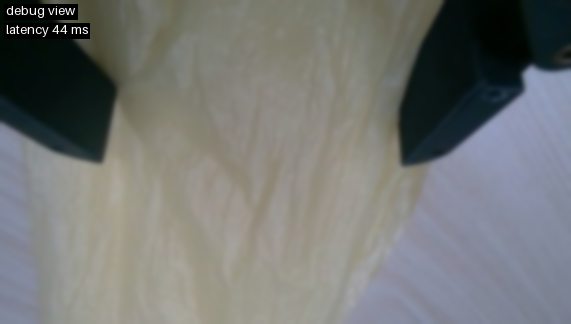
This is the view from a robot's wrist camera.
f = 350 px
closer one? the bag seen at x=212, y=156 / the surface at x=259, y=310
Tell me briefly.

The bag seen at x=212, y=156 is closer to the camera.

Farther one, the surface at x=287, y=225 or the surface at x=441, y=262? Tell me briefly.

The surface at x=441, y=262 is further.

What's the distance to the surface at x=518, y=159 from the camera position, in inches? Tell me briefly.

I'd say 4 inches.

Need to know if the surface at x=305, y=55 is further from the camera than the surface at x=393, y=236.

no

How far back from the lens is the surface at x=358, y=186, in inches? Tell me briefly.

I'd estimate 4 inches.

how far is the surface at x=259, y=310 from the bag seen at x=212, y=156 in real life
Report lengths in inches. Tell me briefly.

That's roughly 3 inches.

